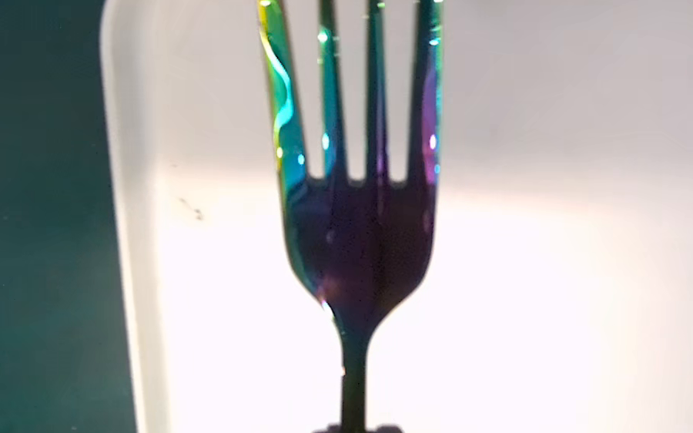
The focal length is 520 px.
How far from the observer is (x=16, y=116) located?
16.6 centimetres

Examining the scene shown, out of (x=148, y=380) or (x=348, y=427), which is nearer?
(x=348, y=427)

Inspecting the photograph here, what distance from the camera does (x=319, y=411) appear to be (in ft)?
0.606

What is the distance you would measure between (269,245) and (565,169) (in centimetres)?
9.5

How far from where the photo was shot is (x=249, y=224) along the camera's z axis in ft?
0.552

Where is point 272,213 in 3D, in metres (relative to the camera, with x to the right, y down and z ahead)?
(-0.024, -0.001, 0.167)

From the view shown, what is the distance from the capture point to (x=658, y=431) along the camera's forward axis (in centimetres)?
18.1

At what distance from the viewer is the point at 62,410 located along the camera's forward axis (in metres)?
0.194

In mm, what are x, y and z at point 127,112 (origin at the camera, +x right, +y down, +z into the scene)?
(-68, -30, 157)

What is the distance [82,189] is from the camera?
0.172 metres

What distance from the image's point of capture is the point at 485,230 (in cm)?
16.5

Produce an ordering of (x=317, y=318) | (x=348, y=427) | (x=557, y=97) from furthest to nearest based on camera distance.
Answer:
(x=317, y=318), (x=557, y=97), (x=348, y=427)

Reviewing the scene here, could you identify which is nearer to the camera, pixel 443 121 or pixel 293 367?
pixel 443 121

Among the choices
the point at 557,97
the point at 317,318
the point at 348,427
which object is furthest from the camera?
the point at 317,318

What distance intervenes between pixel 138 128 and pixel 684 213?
6.71 inches

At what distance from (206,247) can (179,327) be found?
0.097ft

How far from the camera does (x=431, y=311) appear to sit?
17.3 cm

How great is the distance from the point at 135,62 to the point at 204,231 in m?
0.053

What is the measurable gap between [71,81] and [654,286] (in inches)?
7.70

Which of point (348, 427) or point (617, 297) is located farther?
point (617, 297)

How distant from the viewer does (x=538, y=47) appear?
0.489 feet

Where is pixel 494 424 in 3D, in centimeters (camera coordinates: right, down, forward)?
(5.1, 6.6, 18.3)

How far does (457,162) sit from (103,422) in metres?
0.156
